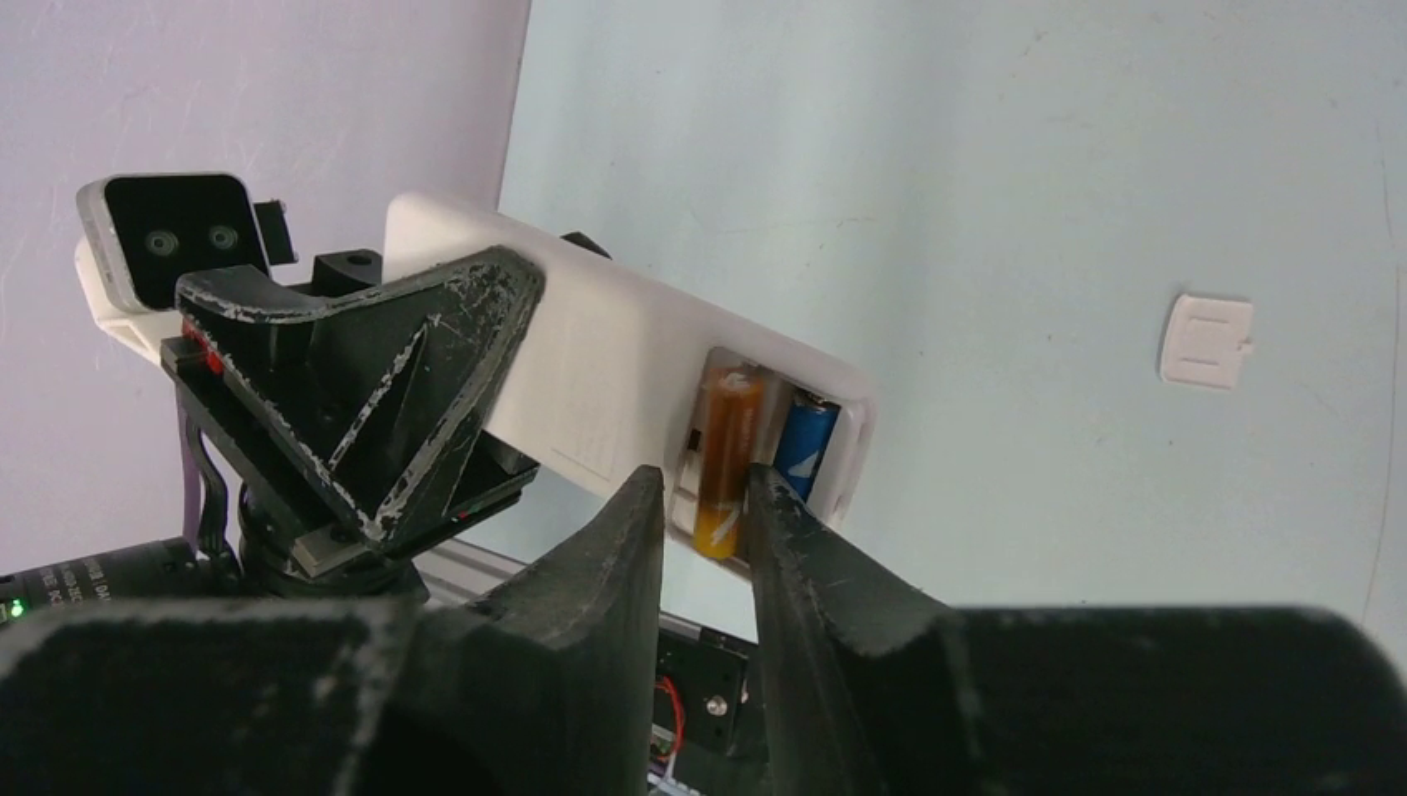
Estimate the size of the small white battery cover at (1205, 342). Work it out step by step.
Real size ≈ 4.8 cm
Edges: (1200, 385), (1212, 298)
Size in the image = sqrt((1212 - 1200)^2 + (385 - 298)^2) = 88 px
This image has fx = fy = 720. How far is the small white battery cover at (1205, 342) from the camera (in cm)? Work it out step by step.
Depth = focal length * real size / size in the image = 720 * 4.8 / 88 = 39.3 cm
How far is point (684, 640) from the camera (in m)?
0.538
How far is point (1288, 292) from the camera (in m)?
0.370
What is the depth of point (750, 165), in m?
0.556
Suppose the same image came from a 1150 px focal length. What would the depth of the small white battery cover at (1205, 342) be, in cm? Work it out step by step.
Depth = focal length * real size / size in the image = 1150 * 4.8 / 88 = 62.7 cm
